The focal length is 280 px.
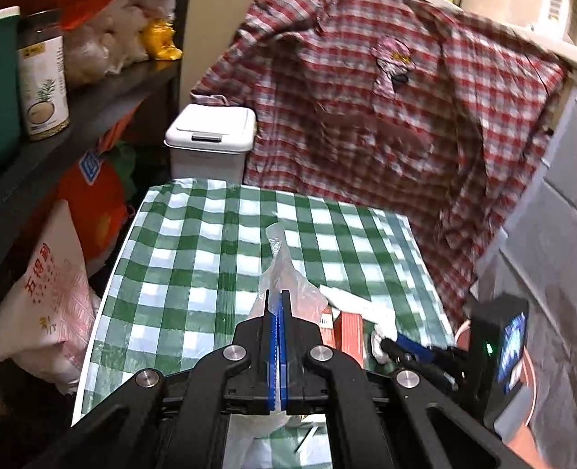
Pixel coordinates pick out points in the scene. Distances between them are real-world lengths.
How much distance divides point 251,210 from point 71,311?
33.3cm

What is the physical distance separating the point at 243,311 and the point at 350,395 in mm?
261

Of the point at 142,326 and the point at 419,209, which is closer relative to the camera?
the point at 142,326

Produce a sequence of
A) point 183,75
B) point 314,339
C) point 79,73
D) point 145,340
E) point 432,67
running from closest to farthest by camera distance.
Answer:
point 314,339
point 145,340
point 79,73
point 432,67
point 183,75

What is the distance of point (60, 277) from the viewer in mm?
298

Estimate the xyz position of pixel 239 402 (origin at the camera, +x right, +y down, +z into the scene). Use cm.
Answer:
(-1.3, 4.6, 6.5)

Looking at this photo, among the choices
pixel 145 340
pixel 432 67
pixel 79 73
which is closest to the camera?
pixel 145 340

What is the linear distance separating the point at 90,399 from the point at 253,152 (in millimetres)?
692

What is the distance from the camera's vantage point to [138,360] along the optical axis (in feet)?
0.764

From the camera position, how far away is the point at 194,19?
1.711 ft

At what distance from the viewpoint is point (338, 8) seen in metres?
0.510

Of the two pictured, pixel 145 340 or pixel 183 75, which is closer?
pixel 145 340

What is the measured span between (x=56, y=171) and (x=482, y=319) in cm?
41.1

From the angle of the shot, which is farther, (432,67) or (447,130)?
(447,130)

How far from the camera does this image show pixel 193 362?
0.250m

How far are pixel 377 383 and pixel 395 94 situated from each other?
677mm

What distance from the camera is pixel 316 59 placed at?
0.581 metres

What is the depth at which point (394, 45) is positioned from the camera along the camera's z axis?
51.0 cm

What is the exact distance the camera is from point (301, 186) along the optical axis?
2.767ft

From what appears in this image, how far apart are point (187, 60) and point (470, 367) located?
817 millimetres

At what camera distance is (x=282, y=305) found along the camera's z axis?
112mm

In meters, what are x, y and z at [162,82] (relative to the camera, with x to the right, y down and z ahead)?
(-0.278, -0.336, 0.505)

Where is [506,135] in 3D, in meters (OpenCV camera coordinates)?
(0.462, -0.202, 0.422)
